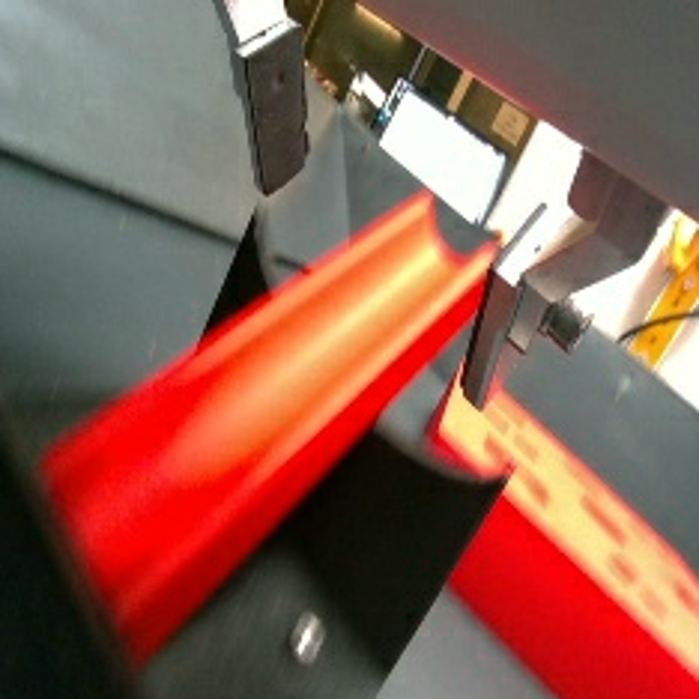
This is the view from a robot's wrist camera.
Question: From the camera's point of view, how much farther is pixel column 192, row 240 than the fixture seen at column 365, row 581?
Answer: 21.5 centimeters.

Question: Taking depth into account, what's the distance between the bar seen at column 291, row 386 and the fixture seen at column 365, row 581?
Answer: 5.8 centimeters.

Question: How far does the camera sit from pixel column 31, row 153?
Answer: 27.3 centimeters.

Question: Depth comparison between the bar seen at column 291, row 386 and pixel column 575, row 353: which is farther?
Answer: Pixel column 575, row 353.

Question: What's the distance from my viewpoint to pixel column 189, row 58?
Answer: 40.6 centimeters.

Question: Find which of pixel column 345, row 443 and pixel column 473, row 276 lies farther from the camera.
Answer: Pixel column 473, row 276.

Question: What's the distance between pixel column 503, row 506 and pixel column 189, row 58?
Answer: 37.6 centimeters.

